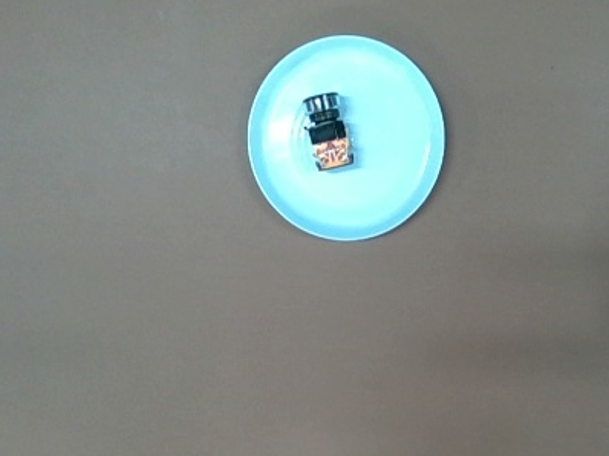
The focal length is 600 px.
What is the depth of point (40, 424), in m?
0.654
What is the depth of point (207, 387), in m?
0.637
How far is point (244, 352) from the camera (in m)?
0.626
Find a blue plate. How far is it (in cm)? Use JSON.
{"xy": [361, 199], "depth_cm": 58.1}
